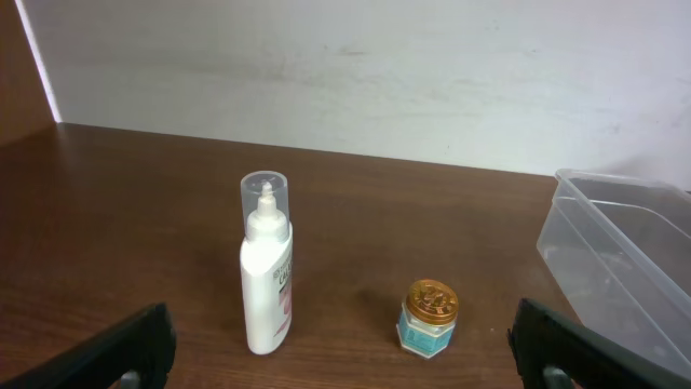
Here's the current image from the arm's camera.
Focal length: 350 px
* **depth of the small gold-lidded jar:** 264 mm
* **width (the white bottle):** 34 mm
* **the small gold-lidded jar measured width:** 40 mm
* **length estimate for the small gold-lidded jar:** 59 mm
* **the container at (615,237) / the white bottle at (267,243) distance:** 289 mm
